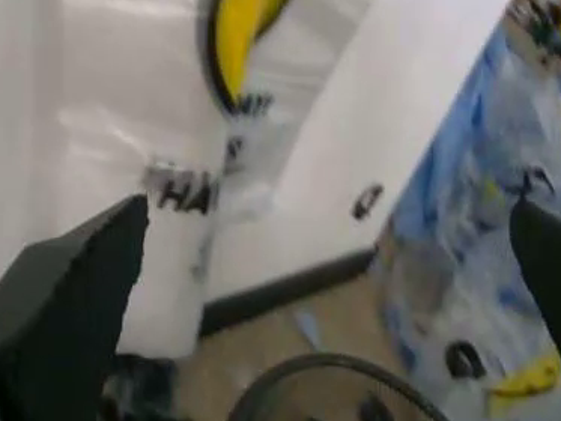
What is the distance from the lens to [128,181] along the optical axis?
0.30 m

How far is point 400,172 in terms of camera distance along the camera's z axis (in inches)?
30.64

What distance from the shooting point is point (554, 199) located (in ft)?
3.04

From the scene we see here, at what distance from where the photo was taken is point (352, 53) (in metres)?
0.51

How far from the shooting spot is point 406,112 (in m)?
0.67

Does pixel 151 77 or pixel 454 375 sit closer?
pixel 151 77

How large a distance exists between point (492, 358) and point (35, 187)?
2.150ft

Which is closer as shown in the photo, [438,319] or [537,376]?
[537,376]

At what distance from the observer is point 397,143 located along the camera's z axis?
2.328ft

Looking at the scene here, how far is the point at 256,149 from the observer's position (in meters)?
0.46

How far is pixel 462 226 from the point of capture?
0.90 meters

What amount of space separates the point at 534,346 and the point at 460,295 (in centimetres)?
12.9

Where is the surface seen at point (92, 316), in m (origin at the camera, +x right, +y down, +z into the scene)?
(-0.038, 0.016, 0.099)

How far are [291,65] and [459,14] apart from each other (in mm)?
297

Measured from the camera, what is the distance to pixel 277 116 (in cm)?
45.6

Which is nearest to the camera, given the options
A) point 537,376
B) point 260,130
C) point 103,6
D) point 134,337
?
point 103,6

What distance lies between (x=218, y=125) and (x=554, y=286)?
21.3 cm

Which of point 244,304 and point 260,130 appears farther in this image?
point 244,304

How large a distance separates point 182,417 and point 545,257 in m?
0.52

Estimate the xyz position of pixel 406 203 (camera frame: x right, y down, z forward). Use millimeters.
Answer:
(276, -10, 1057)

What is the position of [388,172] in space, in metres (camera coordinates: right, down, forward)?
(0.167, -0.043, 0.746)

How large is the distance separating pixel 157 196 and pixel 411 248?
770 mm

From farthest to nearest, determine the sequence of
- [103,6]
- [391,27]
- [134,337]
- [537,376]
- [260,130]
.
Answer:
1. [537,376]
2. [391,27]
3. [260,130]
4. [134,337]
5. [103,6]
